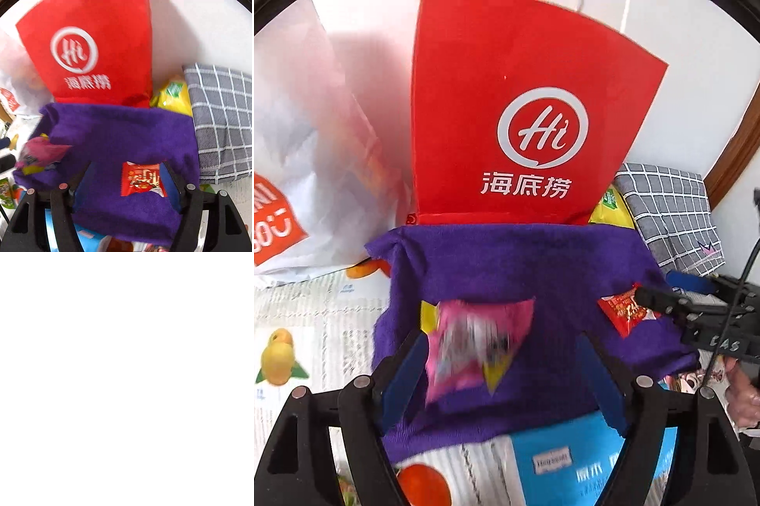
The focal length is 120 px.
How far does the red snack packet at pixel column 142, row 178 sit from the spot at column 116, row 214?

Roughly 7.0 cm.

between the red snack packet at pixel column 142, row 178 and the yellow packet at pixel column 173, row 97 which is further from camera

The yellow packet.

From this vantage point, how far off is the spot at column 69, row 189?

Roughly 6.5 cm.

